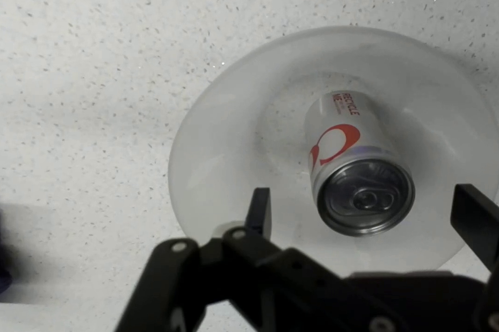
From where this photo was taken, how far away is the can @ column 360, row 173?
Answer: 0.18 m.
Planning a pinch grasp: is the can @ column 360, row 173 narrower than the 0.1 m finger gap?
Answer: Yep
